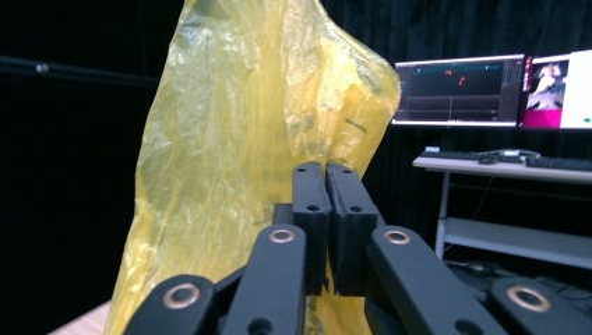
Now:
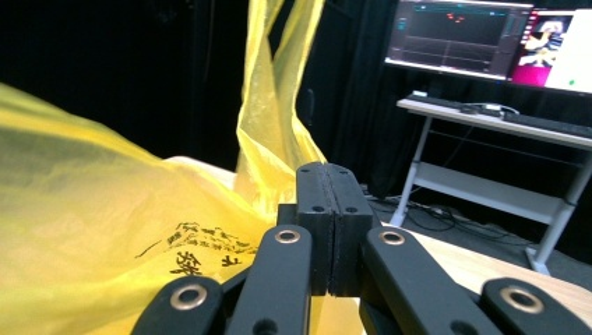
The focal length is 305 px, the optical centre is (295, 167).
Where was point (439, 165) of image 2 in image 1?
[467, 219]
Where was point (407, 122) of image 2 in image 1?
[424, 179]
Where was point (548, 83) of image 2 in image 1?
[562, 123]
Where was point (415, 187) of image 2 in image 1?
[447, 245]
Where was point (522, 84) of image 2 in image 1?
[535, 128]
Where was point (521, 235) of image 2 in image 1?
[581, 286]
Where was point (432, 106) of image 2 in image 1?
[448, 161]
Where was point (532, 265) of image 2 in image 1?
out of view
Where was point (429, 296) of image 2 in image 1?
on the gripper
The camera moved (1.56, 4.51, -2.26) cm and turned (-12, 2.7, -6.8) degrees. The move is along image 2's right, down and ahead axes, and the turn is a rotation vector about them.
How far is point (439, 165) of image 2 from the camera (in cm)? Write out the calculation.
Match in image 1: (467, 219)
Lens distortion: small
With the camera's turn undone = (467, 219) rotated by (12, -2.7, 6.8) degrees = (442, 173)
Parallax in y = 173 - 165 = 8 px, too small to triangulate
Depth ≈ 186.1 cm
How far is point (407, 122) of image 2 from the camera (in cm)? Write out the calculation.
Match in image 1: (424, 179)
Lens distortion: small
With the camera's turn undone = (424, 179) rotated by (12, -2.7, 6.8) degrees = (410, 129)
Parallax in y = 129 - 122 = 7 px, too small to triangulate
Depth ≈ 188.9 cm
